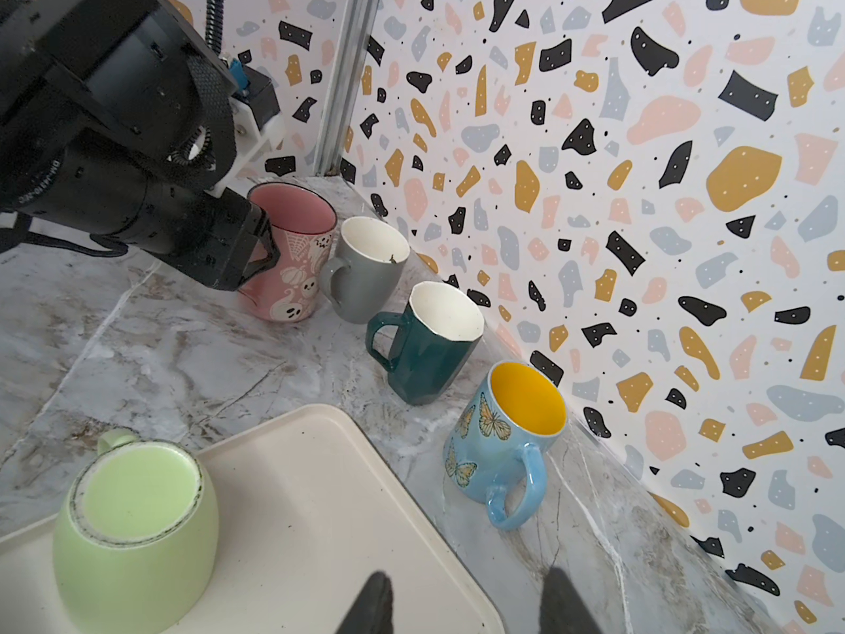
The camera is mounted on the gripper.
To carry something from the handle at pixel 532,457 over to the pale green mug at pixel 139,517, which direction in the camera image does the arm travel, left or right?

left

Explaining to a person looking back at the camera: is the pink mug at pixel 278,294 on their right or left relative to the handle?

right

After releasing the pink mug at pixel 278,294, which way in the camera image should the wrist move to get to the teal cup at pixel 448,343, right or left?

right

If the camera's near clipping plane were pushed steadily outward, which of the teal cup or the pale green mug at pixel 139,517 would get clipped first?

the pale green mug

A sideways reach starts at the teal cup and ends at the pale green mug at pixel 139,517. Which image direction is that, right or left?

left

